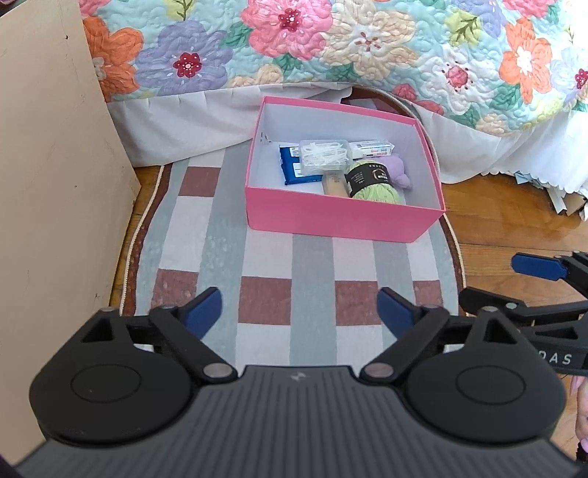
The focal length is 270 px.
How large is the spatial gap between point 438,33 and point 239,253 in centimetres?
46.4

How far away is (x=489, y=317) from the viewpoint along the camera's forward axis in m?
0.075

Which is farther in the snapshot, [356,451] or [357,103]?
[357,103]

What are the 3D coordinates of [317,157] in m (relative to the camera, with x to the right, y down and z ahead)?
(0.034, -0.121, 0.460)

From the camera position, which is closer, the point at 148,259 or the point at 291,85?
the point at 148,259

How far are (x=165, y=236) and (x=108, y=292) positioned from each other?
129mm

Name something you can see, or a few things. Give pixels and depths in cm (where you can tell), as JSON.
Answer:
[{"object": "blue packet", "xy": [294, 168], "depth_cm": 47.4}, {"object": "floral quilt", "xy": [331, 47], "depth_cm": 37.6}, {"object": "green yarn ball", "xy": [371, 182], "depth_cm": 40.8}, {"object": "pink open box", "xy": [341, 216], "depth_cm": 38.0}, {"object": "clear plastic case", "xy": [323, 156]}, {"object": "rug", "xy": [265, 265], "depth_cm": 39.6}]

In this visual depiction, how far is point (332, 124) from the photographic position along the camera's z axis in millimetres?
476

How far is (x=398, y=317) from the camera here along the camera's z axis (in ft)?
0.370

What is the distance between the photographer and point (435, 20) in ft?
0.924

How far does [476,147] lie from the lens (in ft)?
1.459

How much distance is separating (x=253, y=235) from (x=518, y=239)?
604 millimetres

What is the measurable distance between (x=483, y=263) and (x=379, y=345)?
11.33 inches

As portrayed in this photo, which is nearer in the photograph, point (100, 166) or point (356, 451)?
point (356, 451)

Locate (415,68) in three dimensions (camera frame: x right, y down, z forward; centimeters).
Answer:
(19.2, -26.1, 36.4)

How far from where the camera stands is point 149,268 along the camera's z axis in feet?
1.209

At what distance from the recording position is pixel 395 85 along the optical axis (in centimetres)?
41.8

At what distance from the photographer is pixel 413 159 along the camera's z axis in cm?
45.8
